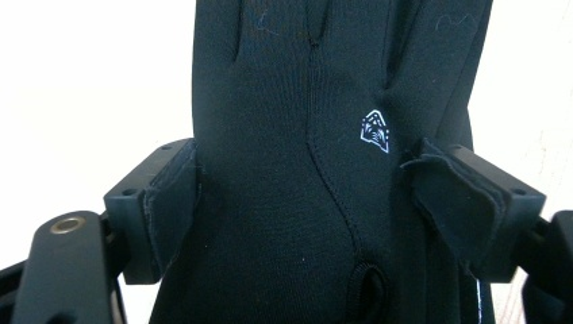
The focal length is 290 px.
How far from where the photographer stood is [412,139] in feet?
0.340

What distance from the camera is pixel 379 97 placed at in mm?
104

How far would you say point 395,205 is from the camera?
100 mm

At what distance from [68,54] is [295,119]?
0.330ft

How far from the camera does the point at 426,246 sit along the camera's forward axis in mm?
100

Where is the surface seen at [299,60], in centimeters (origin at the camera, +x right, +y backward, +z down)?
(0.5, -10.0, -3.5)

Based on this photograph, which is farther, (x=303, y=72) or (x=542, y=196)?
(x=303, y=72)

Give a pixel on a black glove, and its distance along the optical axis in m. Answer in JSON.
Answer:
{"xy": [304, 168], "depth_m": 0.097}

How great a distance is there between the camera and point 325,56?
101mm

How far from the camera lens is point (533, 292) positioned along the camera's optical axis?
0.213 ft

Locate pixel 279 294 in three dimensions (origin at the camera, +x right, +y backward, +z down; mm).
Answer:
(-2, -88, 40)

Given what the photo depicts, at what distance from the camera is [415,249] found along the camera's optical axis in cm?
9.9

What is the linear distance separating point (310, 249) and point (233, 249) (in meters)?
0.024

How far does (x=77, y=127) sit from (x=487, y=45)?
0.174m

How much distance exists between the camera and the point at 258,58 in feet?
0.331

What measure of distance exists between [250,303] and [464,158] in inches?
2.95

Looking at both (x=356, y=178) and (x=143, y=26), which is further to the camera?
(x=143, y=26)

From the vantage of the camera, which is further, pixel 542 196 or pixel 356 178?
pixel 356 178
